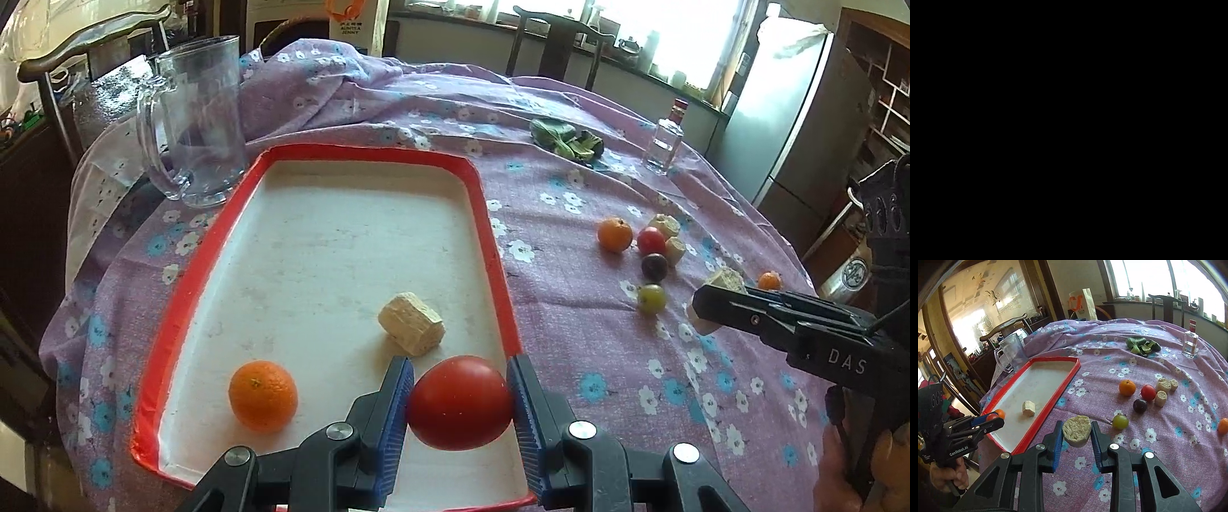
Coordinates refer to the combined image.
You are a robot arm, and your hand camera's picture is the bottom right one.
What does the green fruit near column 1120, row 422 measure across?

0.028 m

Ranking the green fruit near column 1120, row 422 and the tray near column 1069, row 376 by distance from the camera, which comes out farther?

It would be the tray.

